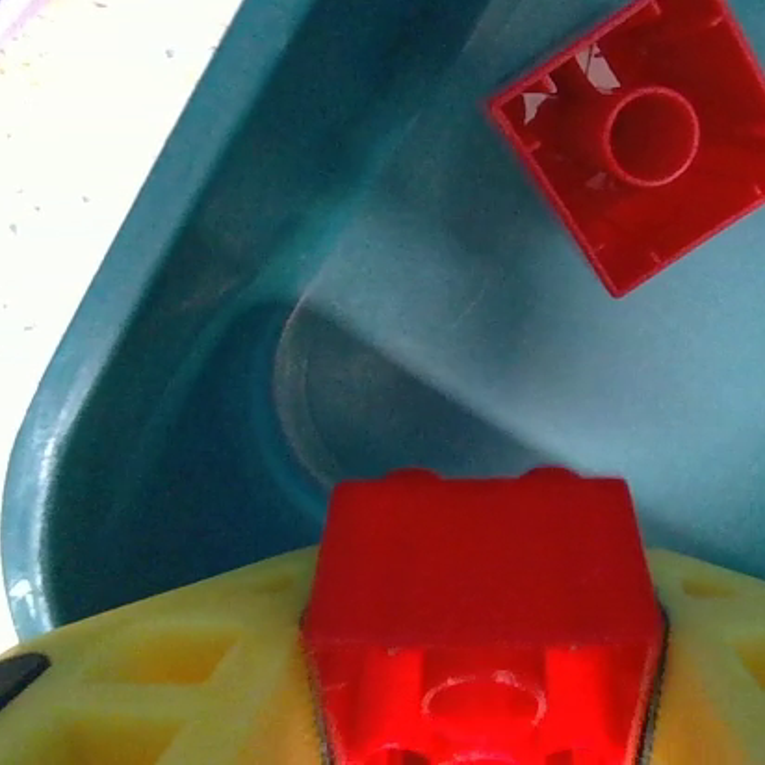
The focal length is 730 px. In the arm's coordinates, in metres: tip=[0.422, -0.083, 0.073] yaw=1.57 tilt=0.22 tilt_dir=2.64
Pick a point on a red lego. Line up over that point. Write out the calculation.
Red lego: at (654, 134)
Where the gripper would land: (485, 583)
Error right in the image ≈ 0.027 m
Error up in the image ≈ 0.055 m
Image right, in the arm's axes = (cos(yaw), sin(yaw)) = (cos(1.57), sin(1.57)) = (0.001, 1.000)
Image up, in the arm's axes = (-sin(yaw), cos(yaw)) = (-1.000, 0.001)
Move = error right × image right + error up × image up = 0.027 × (0.001, 1.000) + 0.055 × (-1.000, 0.001) = (-0.055, 0.027) m
Target = tip + move = (0.422, -0.083) + (-0.055, 0.027) = (0.367, -0.056) m
Distance to move = √((-0.055)² + 0.027²) = 0.061 m
Lined up to begin with (within 0.02 m)? 0.061 ≥ 0.02, so no
